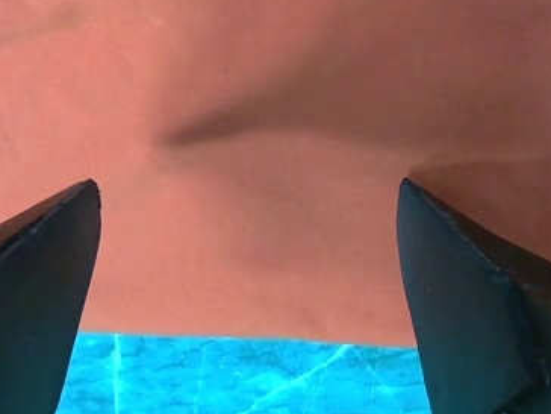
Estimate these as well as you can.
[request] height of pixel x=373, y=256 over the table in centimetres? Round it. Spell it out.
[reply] Zero centimetres.
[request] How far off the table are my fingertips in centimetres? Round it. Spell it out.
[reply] Two centimetres.
